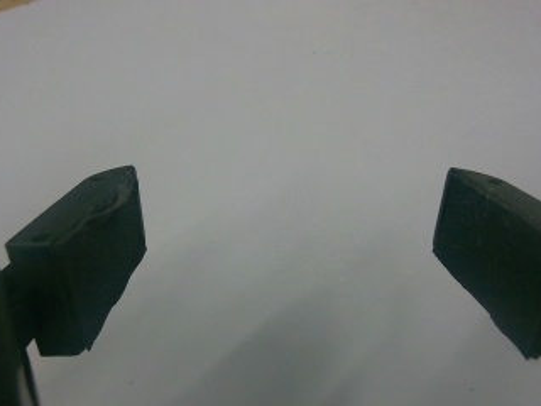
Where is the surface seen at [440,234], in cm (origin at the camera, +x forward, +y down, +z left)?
(9.4, 0.8, -4.3)

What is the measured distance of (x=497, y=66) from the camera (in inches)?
9.02

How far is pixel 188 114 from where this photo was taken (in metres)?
0.217

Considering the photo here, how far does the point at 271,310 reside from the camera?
138 millimetres

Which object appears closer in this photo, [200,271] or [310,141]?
[200,271]

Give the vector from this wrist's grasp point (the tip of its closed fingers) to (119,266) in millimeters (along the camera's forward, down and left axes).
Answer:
(-24, 19, 38)

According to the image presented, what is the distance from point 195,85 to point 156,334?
160mm

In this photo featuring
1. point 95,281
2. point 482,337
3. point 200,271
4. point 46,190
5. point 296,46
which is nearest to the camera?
point 95,281

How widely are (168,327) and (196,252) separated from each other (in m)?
0.033

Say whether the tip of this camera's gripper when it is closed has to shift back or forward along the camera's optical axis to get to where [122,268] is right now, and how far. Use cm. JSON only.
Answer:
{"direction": "back", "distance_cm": 2.2}

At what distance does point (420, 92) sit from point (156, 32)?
20.4 cm

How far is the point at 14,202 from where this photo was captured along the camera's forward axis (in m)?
0.181

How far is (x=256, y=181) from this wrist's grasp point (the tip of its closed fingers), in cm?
7.3

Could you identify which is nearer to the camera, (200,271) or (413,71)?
(200,271)

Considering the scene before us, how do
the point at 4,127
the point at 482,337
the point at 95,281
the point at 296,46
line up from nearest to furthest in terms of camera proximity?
the point at 95,281 < the point at 482,337 < the point at 4,127 < the point at 296,46

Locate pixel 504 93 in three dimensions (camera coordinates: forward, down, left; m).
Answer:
(0.211, -0.063, -0.134)

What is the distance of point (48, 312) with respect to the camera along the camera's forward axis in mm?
69

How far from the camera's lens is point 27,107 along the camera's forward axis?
0.764 feet

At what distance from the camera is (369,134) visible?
19.6 cm

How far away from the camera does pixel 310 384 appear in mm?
121

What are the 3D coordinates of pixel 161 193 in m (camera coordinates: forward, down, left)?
(0.179, -0.005, 0.053)

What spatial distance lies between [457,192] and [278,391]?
84mm

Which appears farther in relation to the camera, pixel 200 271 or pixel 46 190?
pixel 46 190

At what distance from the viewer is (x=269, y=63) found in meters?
0.246

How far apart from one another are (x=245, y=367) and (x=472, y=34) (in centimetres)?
26.4

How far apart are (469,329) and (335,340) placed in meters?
0.047

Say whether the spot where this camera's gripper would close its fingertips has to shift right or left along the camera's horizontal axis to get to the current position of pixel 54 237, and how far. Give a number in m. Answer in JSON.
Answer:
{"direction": "left", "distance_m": 0.043}
